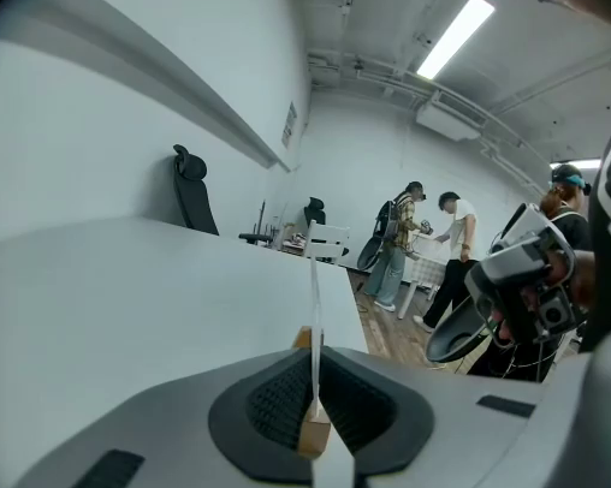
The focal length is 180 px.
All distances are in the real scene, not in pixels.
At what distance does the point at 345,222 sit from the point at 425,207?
51.50 inches

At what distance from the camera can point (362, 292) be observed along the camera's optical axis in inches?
86.57

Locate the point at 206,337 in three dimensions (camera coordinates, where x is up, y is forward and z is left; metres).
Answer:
(-0.113, 0.193, 0.125)

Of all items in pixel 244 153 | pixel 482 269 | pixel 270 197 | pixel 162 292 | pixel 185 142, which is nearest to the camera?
pixel 482 269

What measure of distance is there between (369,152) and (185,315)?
9.739ft

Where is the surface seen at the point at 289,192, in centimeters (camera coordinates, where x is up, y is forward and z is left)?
(78.9, 277.3, 25.1)

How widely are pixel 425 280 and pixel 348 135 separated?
2286 mm

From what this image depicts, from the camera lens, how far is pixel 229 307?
270 millimetres

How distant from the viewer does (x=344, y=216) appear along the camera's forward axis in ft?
8.977

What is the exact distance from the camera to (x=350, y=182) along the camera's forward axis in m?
2.641

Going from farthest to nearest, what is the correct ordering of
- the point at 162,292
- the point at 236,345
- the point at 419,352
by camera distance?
the point at 419,352, the point at 162,292, the point at 236,345

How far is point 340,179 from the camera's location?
8.706 feet

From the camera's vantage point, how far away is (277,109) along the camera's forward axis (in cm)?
154.7

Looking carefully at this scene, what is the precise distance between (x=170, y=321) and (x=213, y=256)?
0.287 metres

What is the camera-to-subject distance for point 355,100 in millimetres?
2395

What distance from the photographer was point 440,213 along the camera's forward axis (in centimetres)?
251.6

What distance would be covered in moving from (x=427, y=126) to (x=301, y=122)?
6.192 ft

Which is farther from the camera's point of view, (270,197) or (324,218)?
(324,218)

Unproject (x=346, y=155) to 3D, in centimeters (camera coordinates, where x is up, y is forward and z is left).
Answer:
(133.6, 258.2, -60.5)

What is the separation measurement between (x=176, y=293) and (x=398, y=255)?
1.998m

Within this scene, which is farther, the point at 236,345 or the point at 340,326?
the point at 340,326

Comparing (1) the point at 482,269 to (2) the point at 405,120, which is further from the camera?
(2) the point at 405,120

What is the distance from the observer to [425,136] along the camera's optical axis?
7.702 feet
